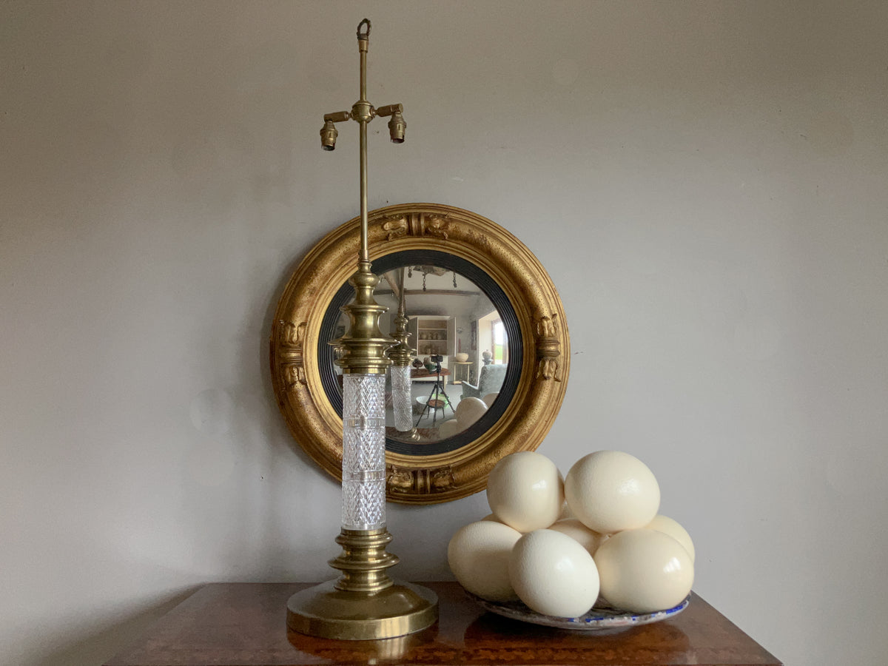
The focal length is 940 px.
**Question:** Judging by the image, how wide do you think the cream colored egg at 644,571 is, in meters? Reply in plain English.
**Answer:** Somewhere near 0.12 metres.

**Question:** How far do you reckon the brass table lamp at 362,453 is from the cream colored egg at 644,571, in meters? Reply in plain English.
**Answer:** Around 0.45 metres, point to point.

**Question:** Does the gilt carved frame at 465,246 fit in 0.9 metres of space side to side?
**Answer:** Yep.

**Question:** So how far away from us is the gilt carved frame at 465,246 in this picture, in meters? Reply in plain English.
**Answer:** Somewhere near 1.68 metres.

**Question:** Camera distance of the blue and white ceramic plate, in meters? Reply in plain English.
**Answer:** 1.31 metres, roughly.

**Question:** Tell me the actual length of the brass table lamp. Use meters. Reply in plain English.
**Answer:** close to 0.93 metres

